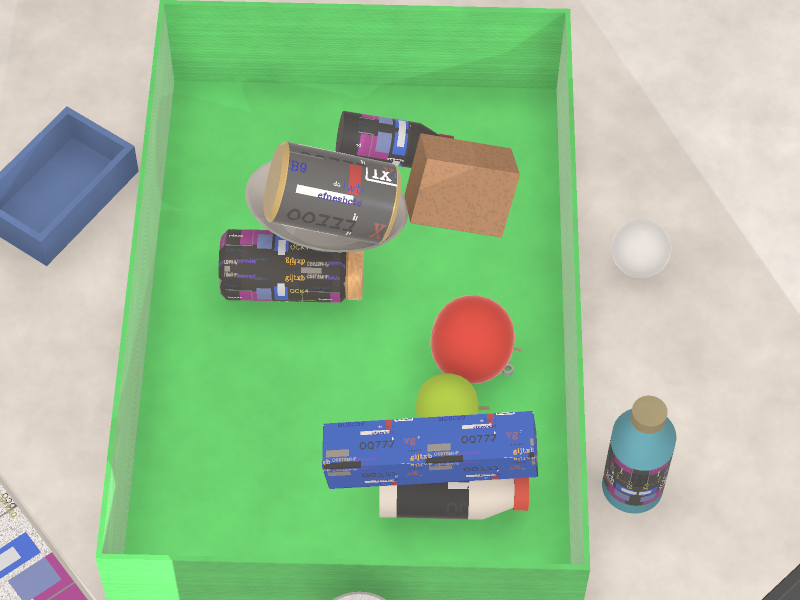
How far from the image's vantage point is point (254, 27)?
1.955 metres

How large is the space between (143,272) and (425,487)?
335 millimetres

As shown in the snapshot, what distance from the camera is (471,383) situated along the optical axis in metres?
1.804

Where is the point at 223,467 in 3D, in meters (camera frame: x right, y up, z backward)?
(-0.159, -0.151, -1.781)

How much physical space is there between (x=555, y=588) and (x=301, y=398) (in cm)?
32.5

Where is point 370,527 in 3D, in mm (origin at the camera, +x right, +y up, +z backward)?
(-26, -201, -1749)

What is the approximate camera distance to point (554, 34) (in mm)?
1955

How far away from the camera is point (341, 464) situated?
66.57 inches

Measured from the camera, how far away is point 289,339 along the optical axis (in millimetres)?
1856

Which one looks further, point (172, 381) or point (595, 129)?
point (595, 129)

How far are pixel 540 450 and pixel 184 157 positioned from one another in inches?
18.71

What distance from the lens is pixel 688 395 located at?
1.830 metres

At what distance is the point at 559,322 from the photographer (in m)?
1.869

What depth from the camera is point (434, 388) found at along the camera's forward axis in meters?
1.761

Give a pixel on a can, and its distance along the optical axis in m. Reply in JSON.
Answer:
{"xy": [332, 193], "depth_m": 1.753}

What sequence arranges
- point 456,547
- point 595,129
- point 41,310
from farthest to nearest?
point 595,129 → point 41,310 → point 456,547

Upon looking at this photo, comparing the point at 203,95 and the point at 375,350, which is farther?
the point at 203,95

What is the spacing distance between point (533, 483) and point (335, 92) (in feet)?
1.592
